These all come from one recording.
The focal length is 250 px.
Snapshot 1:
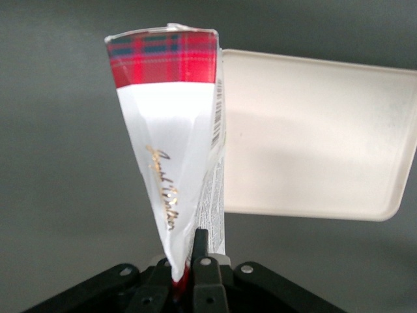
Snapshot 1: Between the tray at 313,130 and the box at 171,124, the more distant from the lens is the tray.
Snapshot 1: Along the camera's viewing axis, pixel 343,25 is 396mm out.
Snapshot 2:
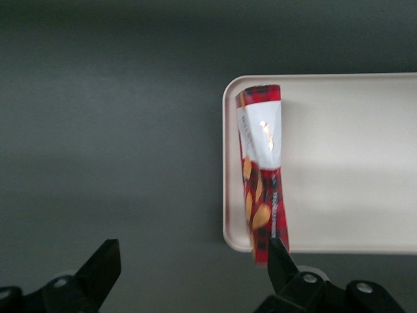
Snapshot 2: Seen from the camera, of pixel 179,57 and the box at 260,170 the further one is pixel 179,57.
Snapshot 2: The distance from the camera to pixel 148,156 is 395mm.
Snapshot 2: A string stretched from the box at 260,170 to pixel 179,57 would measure 214mm.
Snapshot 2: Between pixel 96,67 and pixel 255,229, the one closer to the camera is pixel 255,229.
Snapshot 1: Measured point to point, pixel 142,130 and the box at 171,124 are 11mm apart.
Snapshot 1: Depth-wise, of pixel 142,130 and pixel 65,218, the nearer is pixel 142,130.
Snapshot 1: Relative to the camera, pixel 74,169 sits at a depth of 424mm.
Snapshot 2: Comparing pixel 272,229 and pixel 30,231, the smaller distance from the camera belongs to pixel 272,229.
